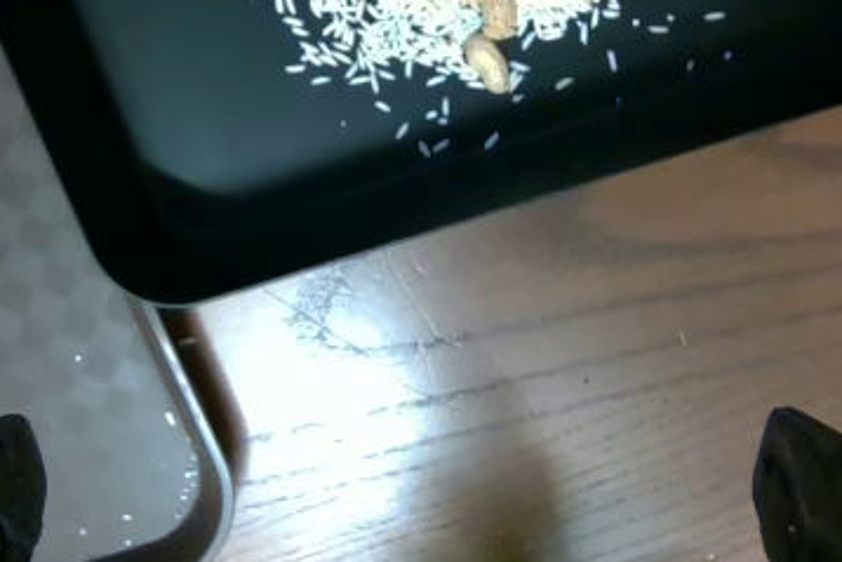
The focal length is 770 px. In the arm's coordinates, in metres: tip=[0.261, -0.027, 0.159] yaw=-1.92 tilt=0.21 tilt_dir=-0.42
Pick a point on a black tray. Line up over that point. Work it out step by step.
Black tray: pixel (241, 177)
Where the gripper would land: (379, 199)
Offset right in the image ≈ -0.047 m
Offset up in the image ≈ 0.005 m
Image right, in the arm's axes = (cos(yaw), sin(yaw)) = (cos(-1.92), sin(-1.92)) = (-0.342, -0.940)
Image up, in the arm's axes = (-sin(yaw), cos(yaw)) = (0.940, -0.342)
Move = offset right * image right + offset up * image up = -0.047 * (-0.342, -0.940) + 0.005 * (0.940, -0.342) = (0.021, 0.042) m
New position = tip + move = (0.261, -0.027) + (0.021, 0.042) = (0.282, 0.015) m
Distance to move = sqrt(0.021^2 + 0.042^2) = 0.047 m
Lined up before the move (within 0.02 m)? 0.047 >= 0.02, so no
